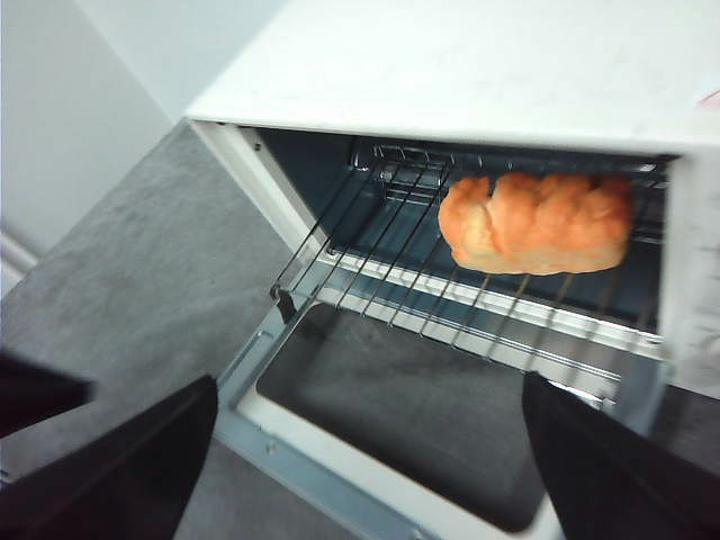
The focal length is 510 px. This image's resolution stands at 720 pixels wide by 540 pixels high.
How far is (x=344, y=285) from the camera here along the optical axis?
0.446 metres

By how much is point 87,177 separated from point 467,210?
133.0 centimetres

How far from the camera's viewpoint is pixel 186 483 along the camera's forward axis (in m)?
0.105

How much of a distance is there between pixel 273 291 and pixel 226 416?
0.374ft

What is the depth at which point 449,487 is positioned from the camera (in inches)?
12.71

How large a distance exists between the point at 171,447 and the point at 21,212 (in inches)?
55.81

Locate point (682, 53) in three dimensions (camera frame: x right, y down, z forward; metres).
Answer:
(0.111, -0.076, 0.179)

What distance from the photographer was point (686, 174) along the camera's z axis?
0.569ft

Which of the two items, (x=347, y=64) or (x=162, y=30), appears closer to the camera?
(x=347, y=64)

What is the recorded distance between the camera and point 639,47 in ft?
0.624

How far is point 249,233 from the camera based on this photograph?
0.570 meters

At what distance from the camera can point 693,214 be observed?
0.185m

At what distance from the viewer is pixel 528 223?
0.275m

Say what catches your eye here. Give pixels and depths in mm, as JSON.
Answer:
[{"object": "oven", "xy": [484, 66], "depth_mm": 226}, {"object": "bread", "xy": [538, 222], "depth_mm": 272}]

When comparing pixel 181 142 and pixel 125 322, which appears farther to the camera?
pixel 181 142

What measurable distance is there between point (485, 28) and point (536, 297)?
15.6 cm

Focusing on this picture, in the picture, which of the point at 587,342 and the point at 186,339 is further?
the point at 186,339

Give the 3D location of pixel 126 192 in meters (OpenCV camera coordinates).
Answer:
(-0.354, -0.111, 0.744)
